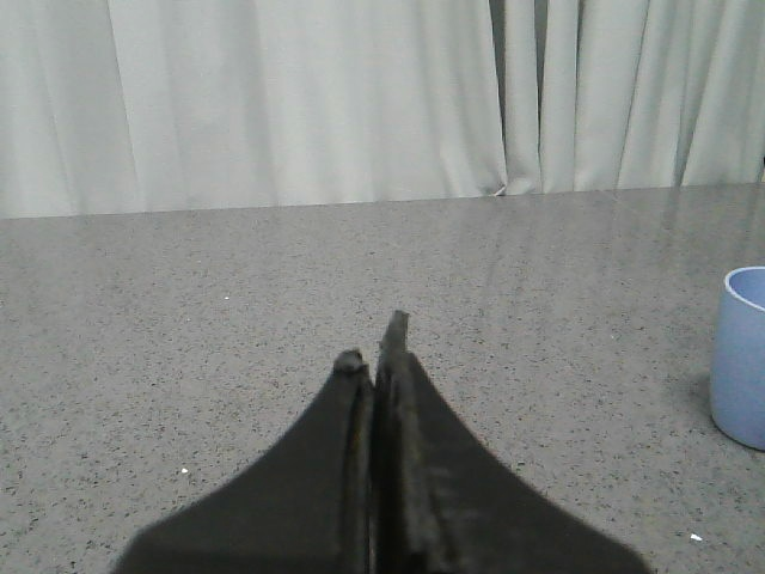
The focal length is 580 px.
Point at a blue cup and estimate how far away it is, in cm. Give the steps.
Pixel: (739, 340)
Opposite edges: (738, 269), (738, 440)
Span in pixels = 440 − 269 = 171 px
True span ≈ 11.4 cm
Depth = focal length × true span / span in pixels = 580 × 11.4 / 171 = 38.7 cm
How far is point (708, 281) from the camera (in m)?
0.62
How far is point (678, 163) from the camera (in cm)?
91.0
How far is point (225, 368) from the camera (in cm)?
48.2
